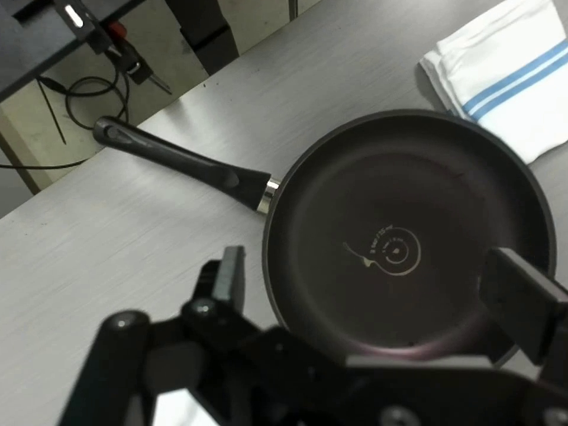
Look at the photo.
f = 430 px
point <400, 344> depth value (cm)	49.0
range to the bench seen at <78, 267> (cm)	52.5
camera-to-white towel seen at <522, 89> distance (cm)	47.0
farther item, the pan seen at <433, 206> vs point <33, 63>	pan seen at <433, 206>
